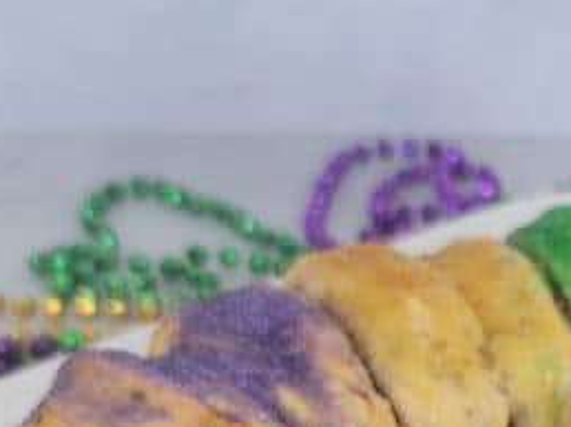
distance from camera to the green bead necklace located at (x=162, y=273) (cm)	102.3
